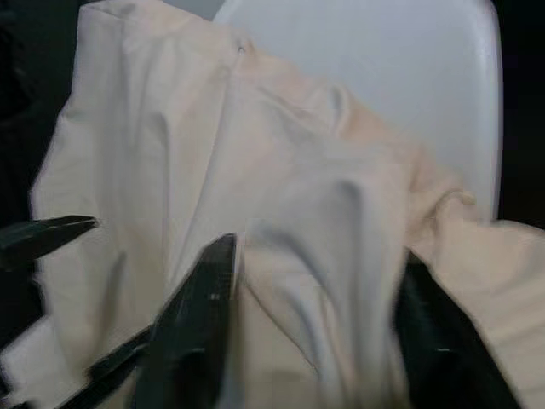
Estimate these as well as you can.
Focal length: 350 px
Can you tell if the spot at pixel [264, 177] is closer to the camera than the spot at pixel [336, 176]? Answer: Nope
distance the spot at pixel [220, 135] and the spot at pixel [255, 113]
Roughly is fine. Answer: 2cm
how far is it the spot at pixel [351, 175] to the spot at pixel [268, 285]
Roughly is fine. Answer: 4cm
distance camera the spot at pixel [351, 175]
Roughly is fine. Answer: 9cm
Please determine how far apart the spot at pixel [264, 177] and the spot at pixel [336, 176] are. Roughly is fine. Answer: 5cm
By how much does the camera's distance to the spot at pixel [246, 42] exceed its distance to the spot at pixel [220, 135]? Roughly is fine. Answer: 6cm
